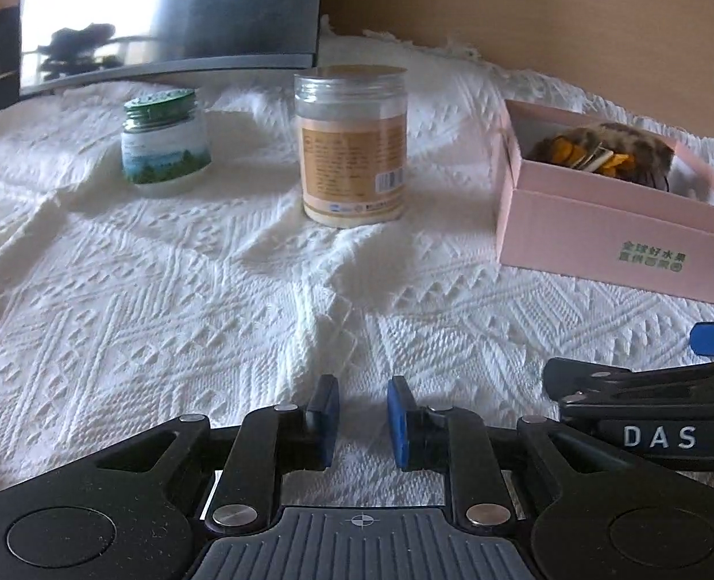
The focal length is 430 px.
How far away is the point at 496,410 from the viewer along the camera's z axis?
6.00 inches

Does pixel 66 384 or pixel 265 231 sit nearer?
pixel 66 384

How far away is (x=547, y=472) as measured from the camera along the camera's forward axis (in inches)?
2.61

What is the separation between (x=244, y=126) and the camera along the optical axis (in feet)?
1.375

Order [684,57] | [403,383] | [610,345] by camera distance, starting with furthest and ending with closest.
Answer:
[684,57] > [610,345] > [403,383]

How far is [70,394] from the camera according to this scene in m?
0.150

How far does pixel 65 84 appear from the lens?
0.534 meters

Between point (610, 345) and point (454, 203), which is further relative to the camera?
point (454, 203)

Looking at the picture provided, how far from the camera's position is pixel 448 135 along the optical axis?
0.378m

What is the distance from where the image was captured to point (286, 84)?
0.452m

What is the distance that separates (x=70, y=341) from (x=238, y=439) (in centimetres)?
15.1

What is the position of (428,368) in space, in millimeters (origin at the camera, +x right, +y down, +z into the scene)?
(29, 32, 169)

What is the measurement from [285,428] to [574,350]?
0.475 feet

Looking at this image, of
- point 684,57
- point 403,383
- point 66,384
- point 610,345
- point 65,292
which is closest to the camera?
point 403,383

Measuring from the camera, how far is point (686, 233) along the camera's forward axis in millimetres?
188

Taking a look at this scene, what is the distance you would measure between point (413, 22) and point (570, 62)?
0.180 metres

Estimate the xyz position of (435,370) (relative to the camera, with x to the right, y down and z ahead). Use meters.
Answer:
(0.031, 0.032, 0.168)

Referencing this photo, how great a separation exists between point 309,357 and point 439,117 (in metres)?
0.304

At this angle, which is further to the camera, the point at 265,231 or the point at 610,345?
the point at 265,231

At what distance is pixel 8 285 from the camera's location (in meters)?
0.207

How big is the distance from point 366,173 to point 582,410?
0.618 feet

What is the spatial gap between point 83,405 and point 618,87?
510 mm

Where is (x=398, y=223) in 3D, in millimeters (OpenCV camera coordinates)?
(26, -42, 271)
